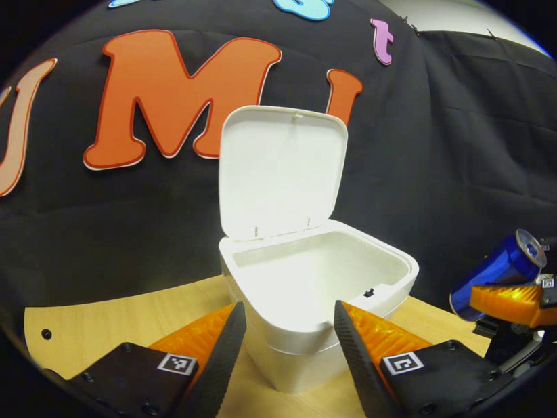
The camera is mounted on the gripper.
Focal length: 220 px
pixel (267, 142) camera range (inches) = 10.1
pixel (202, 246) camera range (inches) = 19.1
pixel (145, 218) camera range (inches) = 15.1
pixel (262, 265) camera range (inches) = 11.8
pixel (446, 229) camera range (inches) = 23.0
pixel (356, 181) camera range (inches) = 25.7
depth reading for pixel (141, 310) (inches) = 15.7
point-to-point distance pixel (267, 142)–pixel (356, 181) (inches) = 18.7
